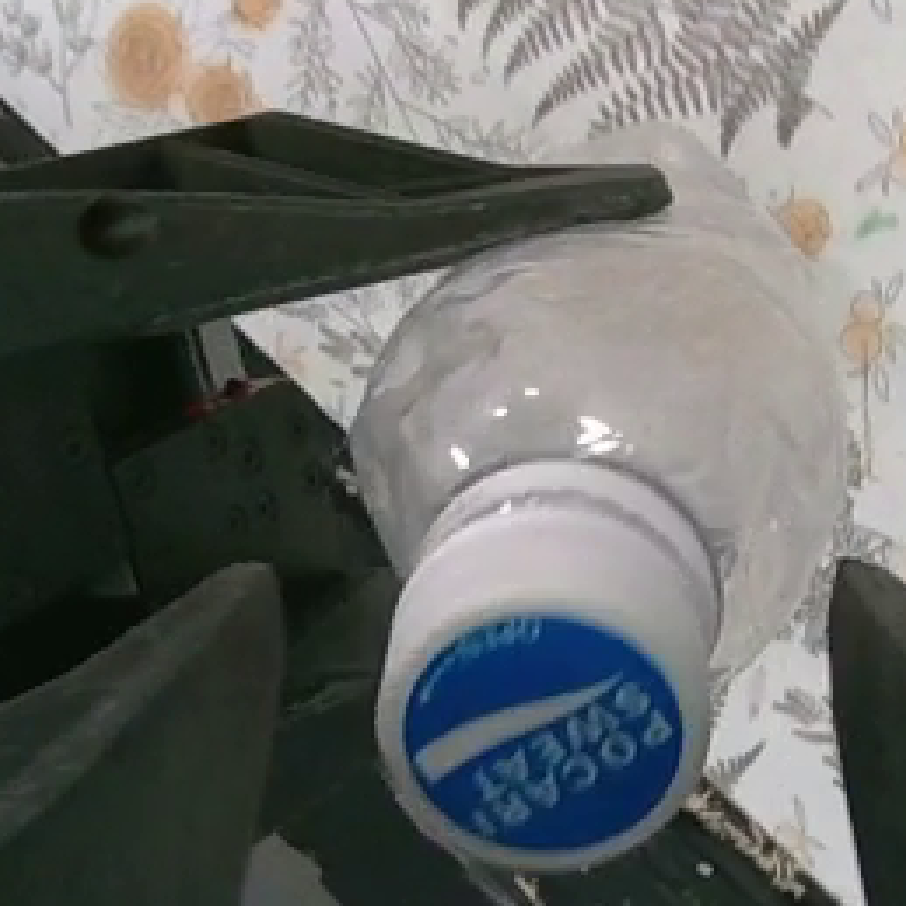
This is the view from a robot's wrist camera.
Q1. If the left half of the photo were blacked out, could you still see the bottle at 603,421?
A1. yes

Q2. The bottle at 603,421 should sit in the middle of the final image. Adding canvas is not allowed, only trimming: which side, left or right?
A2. left

